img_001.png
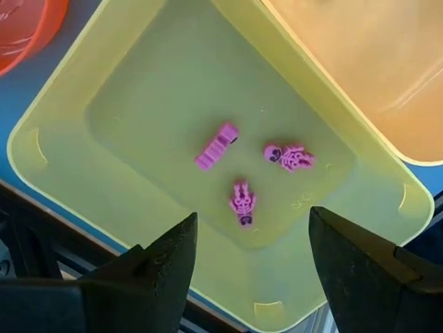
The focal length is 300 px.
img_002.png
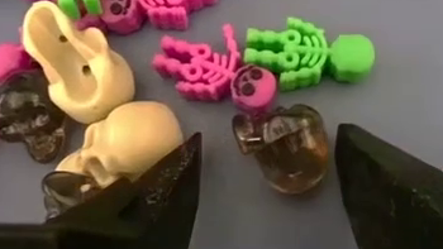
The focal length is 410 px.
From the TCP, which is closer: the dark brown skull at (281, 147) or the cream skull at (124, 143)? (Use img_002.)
the dark brown skull

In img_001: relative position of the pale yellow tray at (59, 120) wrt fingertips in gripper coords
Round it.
left 10 centimeters, up 2 centimeters, forward 7 centimeters

